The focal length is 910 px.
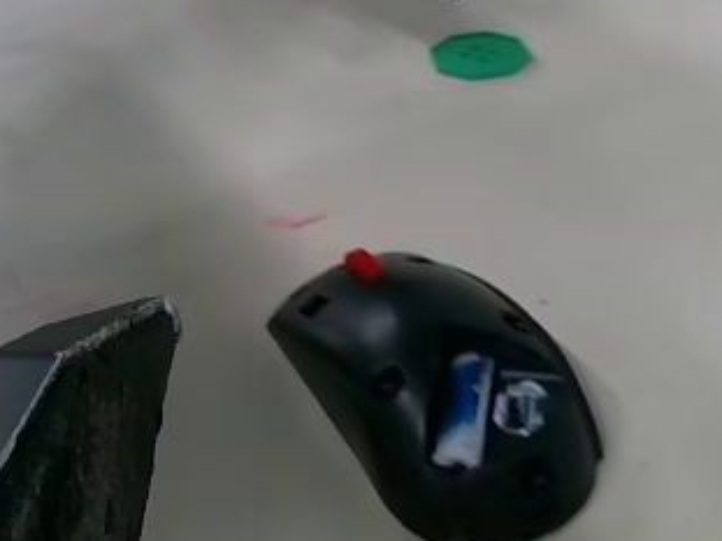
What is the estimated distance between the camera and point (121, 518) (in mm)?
85

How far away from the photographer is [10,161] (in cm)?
39.7

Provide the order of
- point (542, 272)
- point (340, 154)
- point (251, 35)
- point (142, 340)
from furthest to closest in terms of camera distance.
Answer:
point (251, 35)
point (340, 154)
point (542, 272)
point (142, 340)

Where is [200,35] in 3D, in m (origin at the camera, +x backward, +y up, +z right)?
(-0.487, 0.125, -0.085)

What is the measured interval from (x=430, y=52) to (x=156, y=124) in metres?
0.136

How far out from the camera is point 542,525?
0.216 meters

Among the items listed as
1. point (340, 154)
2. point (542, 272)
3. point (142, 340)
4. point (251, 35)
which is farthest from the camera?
point (251, 35)

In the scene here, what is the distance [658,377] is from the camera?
0.849ft

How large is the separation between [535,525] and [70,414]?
16.2 cm

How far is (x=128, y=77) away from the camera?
0.451 m

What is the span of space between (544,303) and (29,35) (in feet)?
1.173

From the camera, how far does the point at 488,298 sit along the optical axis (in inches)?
9.81

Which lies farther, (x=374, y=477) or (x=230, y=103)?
(x=230, y=103)

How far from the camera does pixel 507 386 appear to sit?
22.3cm

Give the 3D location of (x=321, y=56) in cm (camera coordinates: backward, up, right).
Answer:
(-45.0, 10.5, -1.9)

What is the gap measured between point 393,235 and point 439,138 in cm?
7.0

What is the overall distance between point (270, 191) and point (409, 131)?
0.224ft

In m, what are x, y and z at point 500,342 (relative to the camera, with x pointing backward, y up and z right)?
(-0.232, -0.018, 0.035)

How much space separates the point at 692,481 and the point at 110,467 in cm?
18.4

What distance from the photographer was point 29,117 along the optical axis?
0.429 m

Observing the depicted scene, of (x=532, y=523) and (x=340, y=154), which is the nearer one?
(x=532, y=523)

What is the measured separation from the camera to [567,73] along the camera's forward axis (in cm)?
41.6
